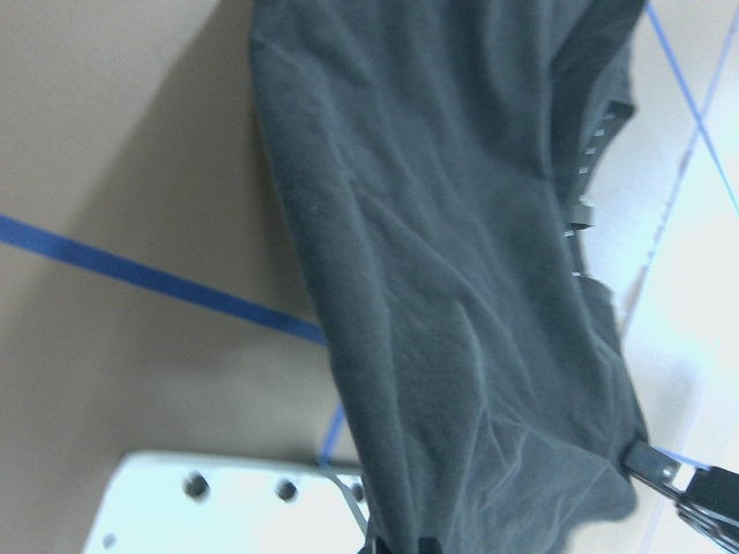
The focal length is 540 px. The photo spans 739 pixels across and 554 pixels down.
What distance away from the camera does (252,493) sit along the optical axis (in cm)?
28.0

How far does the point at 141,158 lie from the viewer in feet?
0.747

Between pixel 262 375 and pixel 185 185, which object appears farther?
pixel 262 375

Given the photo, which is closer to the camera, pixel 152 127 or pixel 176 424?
pixel 152 127

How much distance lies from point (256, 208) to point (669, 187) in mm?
517

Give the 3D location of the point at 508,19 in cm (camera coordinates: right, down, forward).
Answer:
(8.6, -16.2, 33.3)

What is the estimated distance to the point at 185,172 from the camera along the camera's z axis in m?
0.240

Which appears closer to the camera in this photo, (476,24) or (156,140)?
(156,140)

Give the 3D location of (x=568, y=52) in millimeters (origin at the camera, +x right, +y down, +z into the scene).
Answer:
(141, -162, 382)

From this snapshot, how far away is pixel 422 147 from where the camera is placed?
1.014 ft

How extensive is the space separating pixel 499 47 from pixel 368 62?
0.340 ft

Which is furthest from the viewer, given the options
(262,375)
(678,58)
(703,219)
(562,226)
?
(703,219)

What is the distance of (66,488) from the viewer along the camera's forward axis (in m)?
0.232

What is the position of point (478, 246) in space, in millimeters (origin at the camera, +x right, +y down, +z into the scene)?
(70, -22, 348)

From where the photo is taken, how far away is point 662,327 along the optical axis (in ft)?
2.185

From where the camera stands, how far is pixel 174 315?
0.820 feet

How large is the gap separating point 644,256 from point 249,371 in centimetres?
48.4

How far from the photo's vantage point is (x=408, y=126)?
300 millimetres

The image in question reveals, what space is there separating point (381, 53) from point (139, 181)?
13.9cm

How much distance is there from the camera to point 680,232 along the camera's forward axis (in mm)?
643

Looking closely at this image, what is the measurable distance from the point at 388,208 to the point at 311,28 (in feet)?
0.313

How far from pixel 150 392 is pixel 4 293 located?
0.076 m

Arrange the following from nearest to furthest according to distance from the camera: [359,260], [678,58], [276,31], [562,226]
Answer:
1. [359,260]
2. [276,31]
3. [562,226]
4. [678,58]
